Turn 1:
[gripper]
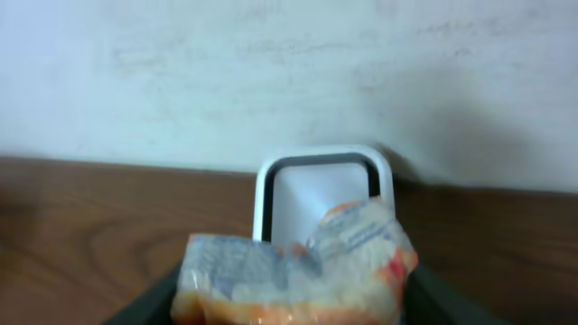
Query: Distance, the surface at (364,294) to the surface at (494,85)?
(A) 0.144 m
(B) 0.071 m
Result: (A)
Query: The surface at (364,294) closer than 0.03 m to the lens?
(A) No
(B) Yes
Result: (A)
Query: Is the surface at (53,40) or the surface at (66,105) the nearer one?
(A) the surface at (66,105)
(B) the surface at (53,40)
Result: (B)
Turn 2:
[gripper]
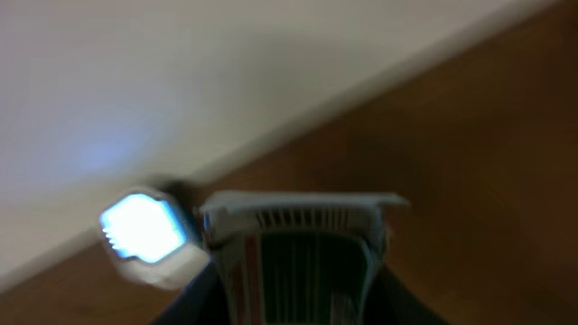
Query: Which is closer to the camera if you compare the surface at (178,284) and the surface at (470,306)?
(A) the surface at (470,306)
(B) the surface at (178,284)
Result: (A)
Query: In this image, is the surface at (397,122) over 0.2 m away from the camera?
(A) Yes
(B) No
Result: (A)
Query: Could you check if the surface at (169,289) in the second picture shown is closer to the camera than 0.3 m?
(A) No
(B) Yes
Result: (A)
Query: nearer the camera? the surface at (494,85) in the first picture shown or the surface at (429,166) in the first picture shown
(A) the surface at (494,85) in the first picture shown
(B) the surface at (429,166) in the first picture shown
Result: (A)
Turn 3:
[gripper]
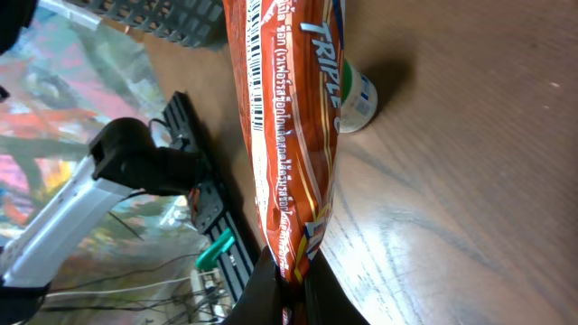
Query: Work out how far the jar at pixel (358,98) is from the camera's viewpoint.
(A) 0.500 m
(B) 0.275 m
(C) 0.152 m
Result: (B)
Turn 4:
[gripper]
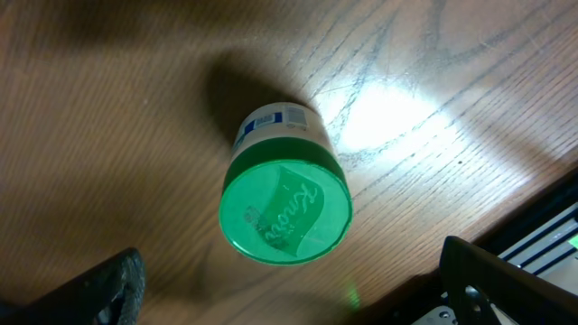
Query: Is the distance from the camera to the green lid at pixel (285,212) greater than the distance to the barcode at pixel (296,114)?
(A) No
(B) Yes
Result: (A)
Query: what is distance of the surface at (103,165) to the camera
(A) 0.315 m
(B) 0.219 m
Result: (B)
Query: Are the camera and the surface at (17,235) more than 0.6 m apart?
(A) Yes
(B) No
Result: (B)
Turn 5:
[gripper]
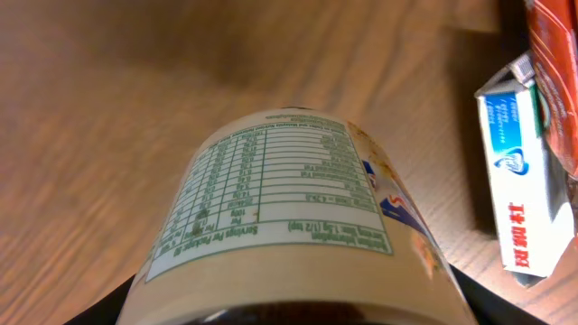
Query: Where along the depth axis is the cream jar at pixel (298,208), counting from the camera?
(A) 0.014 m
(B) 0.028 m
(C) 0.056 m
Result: (C)
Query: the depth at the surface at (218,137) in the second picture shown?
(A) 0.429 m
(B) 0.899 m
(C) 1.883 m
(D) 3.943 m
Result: (A)
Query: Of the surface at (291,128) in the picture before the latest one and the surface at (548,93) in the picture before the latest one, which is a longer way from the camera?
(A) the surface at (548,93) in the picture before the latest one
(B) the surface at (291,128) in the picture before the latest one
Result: (A)
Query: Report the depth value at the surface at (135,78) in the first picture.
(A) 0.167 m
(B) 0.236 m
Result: (B)
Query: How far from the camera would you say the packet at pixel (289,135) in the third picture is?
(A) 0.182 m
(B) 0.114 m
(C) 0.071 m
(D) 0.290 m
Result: (C)
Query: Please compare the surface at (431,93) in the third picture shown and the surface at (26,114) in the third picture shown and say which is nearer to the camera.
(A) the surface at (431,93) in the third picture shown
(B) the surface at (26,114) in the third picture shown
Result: (A)
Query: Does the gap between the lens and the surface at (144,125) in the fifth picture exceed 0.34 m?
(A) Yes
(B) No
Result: (B)
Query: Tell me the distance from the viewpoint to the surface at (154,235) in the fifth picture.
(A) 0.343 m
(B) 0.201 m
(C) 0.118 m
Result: (B)
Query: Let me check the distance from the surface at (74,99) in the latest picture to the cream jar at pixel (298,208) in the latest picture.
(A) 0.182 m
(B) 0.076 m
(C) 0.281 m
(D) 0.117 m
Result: (A)
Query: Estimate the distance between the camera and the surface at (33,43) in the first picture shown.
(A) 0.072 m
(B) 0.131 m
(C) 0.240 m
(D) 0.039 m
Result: (C)
